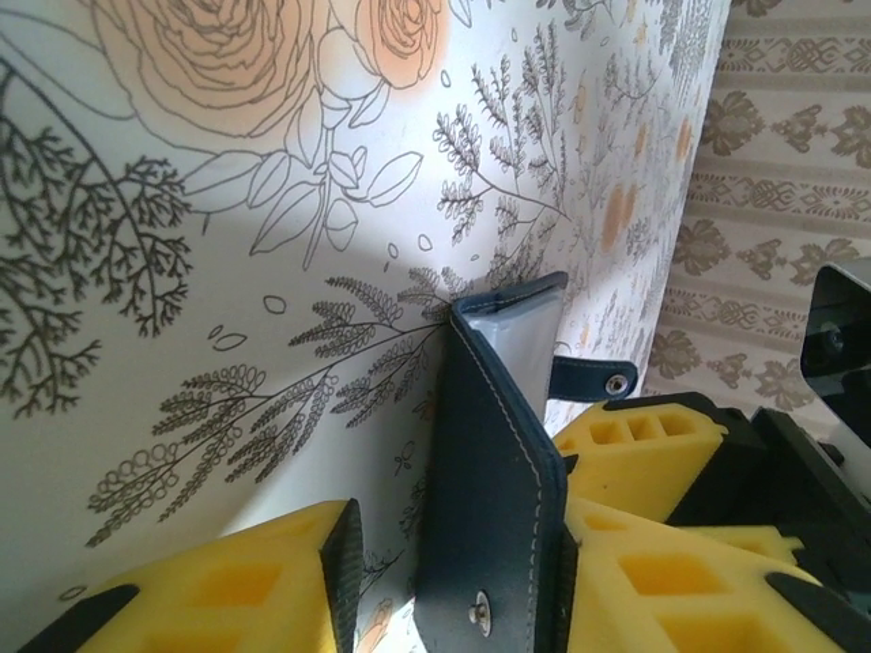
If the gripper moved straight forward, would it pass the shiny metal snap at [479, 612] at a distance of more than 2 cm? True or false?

true

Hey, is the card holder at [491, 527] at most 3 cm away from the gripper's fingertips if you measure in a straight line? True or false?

true

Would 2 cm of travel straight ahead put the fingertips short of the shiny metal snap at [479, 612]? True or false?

false

